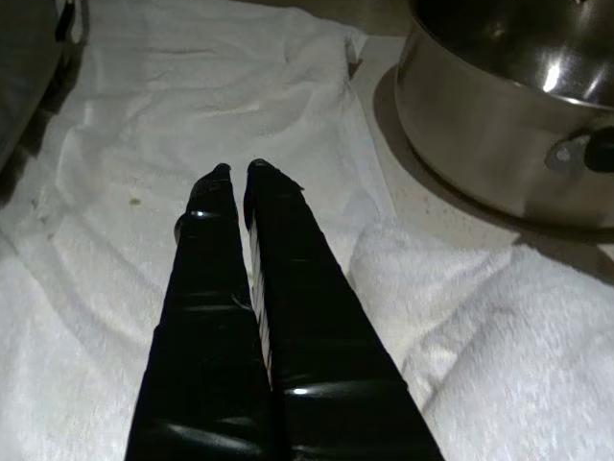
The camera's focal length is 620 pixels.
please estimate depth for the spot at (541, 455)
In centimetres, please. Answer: 27.3
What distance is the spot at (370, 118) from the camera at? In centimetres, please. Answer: 54.6
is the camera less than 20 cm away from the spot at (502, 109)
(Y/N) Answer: N
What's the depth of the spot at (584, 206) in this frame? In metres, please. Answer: 0.450
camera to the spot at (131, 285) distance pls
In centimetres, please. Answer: 38.0
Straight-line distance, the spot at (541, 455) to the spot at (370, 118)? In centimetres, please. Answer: 33.4
